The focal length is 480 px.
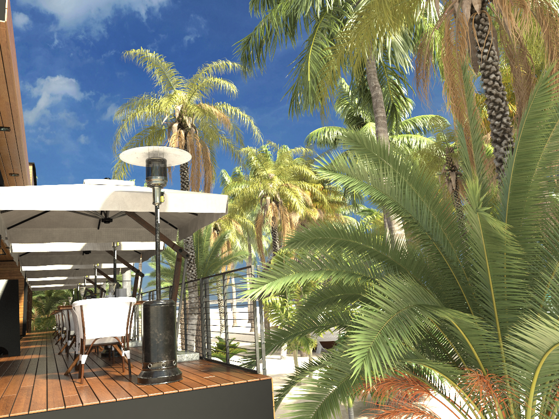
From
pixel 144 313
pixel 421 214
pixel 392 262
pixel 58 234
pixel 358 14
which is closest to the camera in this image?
pixel 144 313

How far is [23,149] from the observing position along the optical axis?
22.5 feet

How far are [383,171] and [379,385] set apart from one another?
234 centimetres

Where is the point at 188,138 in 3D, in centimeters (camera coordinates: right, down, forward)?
(-383, -261, 2037)

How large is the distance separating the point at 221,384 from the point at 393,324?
1593mm

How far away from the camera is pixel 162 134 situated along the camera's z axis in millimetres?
21415

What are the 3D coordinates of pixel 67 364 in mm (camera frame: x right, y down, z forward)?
(-2842, 2205, 6487)

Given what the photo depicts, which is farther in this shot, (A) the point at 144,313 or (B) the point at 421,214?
(B) the point at 421,214

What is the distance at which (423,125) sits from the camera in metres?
29.6

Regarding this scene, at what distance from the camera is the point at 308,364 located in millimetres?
5693

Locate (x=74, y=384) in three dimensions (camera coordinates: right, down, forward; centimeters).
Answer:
(-197, 177, 464)

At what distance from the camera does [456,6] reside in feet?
25.3

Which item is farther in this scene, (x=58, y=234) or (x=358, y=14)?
(x=358, y=14)

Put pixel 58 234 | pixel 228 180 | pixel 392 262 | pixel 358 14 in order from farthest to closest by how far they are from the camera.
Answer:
pixel 228 180
pixel 358 14
pixel 58 234
pixel 392 262

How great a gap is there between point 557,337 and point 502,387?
107cm

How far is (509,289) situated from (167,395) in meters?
2.99

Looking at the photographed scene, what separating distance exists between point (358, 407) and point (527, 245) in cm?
754

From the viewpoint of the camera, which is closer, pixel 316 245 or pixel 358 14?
pixel 316 245

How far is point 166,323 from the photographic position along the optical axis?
4393mm

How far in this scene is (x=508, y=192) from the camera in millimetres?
4460

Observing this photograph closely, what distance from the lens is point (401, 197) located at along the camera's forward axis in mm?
4651

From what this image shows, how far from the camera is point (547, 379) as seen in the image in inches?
165

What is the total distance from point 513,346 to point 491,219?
2.06 meters
